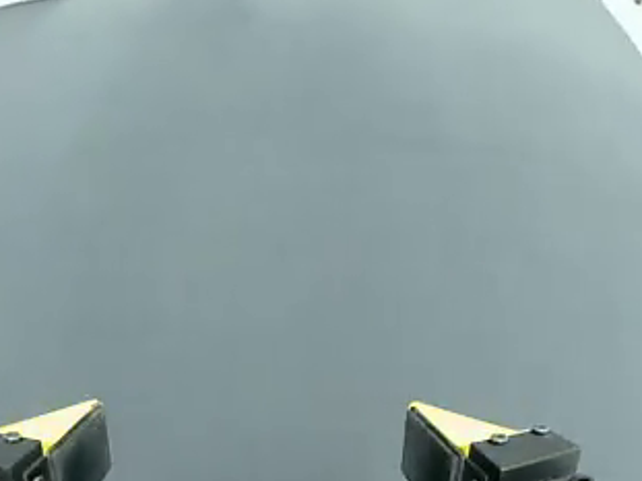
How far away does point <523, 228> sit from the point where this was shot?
36.8 centimetres.
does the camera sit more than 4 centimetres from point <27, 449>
yes
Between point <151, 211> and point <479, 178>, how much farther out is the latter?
That's about 5.3 centimetres.
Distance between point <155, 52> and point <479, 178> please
Roughly 37.5 centimetres.
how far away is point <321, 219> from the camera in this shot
Depth: 34.9 centimetres.
